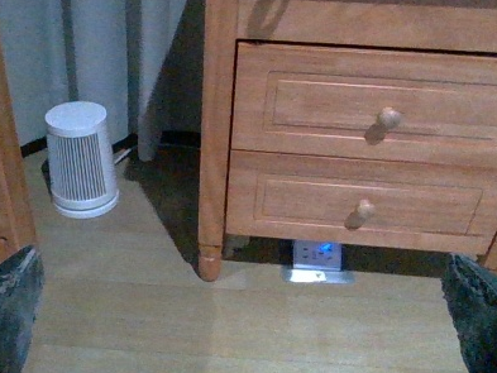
Along its longest axis, the white ribbed heater measures 210 mm.
The real-world width of the white ribbed heater is close to 109 mm.
The camera sees the white ribbed heater at a depth of 870 mm.
